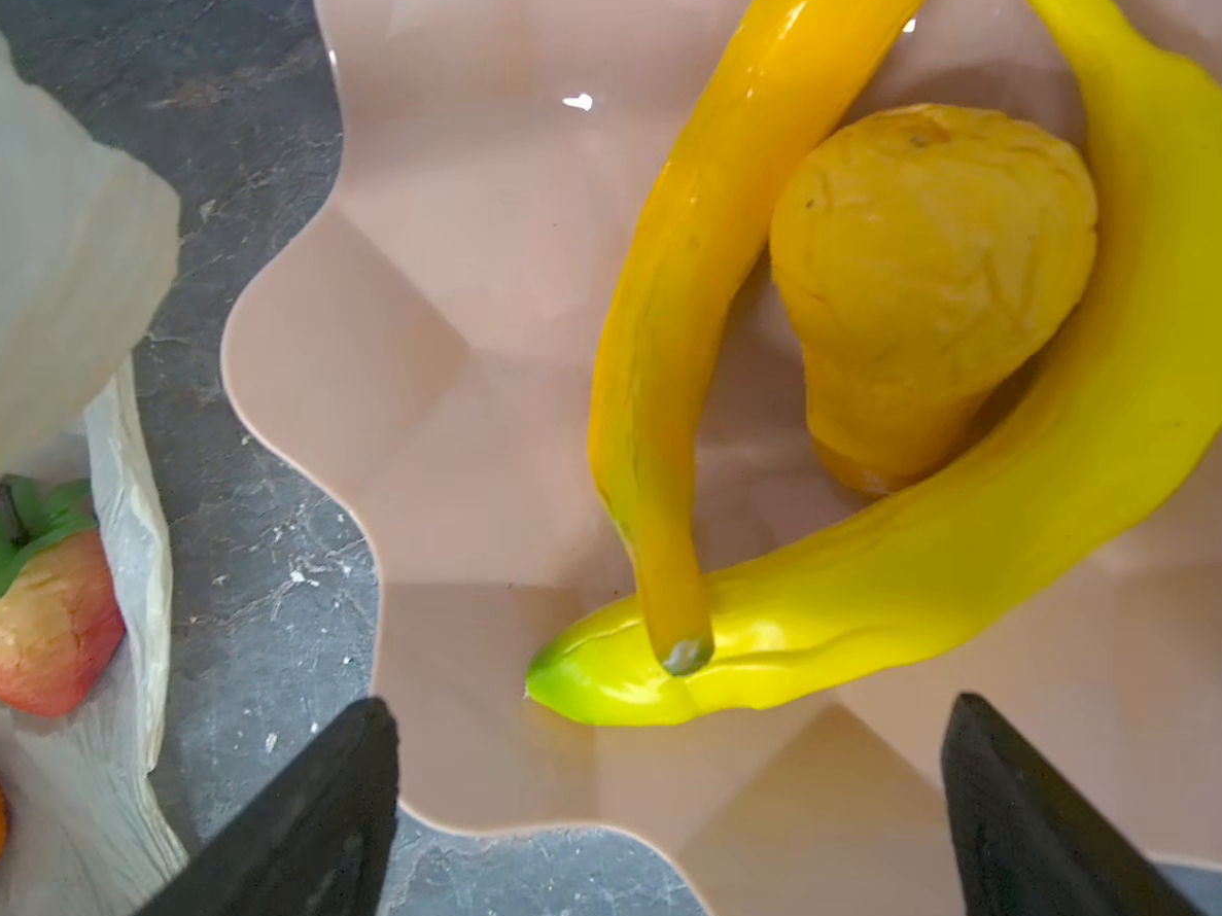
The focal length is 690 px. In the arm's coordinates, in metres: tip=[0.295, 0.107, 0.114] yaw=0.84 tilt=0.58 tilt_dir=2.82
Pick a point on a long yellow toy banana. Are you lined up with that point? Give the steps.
Long yellow toy banana: pixel (895, 583)
Going straight down, the gripper lands at: (729, 650)
Offset right in the picture ~ 0.032 m
Offset up in the picture ~ 0.012 m
Picture right, in the arm's axes = (cos(yaw), sin(yaw)) = (cos(0.84), sin(0.84)) = (0.667, 0.745)
Picture up, in the arm's axes = (-sin(yaw), cos(yaw)) = (-0.745, 0.667)
Move = offset right * picture right + offset up * picture up = 0.032 * (0.667, 0.745) + 0.012 * (-0.745, 0.667) = (0.012, 0.032) m
New position = tip + move = (0.295, 0.107) + (0.012, 0.032) = (0.307, 0.139) m
Length of the move = sqrt(0.012**2 + 0.032**2) = 0.034 m
Lined up (within 0.02 m)? 0.034 >= 0.02, so no
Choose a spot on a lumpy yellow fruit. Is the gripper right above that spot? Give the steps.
Lumpy yellow fruit: pixel (936, 214)
Going straight down, the gripper lands at: (729, 650)
Offset right in the picture ~ 0.040 m
Offset up in the picture ~ 0.079 m
Picture right, in the arm's axes = (cos(yaw), sin(yaw)) = (cos(0.84), sin(0.84)) = (0.667, 0.745)
Picture up, in the arm's axes = (-sin(yaw), cos(yaw)) = (-0.745, 0.667)
Move = offset right * picture right + offset up * picture up = 0.040 * (0.667, 0.745) + 0.079 * (-0.745, 0.667) = (-0.032, 0.082) m
New position = tip + move = (0.295, 0.107) + (-0.032, 0.082) = (0.263, 0.189) m
Length of the move = sqrt((-0.032)**2 + 0.082**2) = 0.088 m
Lined up (within 0.02 m)? 0.088 >= 0.02, so no
